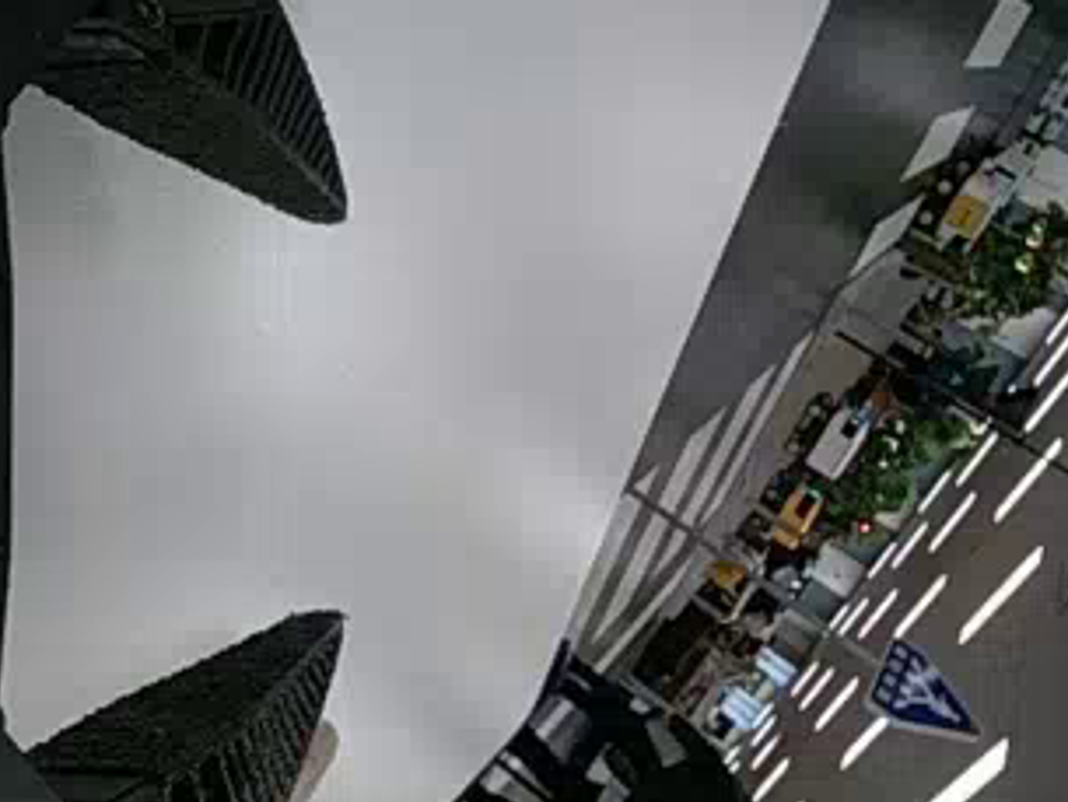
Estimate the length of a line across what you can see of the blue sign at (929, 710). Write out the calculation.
Physical span ≈ 41.6 cm
Endpoints: (885, 666), (957, 738)
Apparent span = √((957 − 885)² + (738 − 666)²) = 102 px
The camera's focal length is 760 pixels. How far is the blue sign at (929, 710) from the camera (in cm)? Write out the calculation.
Distance = focal length × physical span ÷ apparent span = 760 × 41.6 ÷ 102 = 310.0 cm
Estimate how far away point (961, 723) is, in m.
3.12
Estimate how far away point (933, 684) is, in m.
3.38
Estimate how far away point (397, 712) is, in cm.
53.3
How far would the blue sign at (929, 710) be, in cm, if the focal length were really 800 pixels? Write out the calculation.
Distance = focal length × physical span ÷ apparent span = 800 × 41.6 ÷ 102 = 326.3 cm
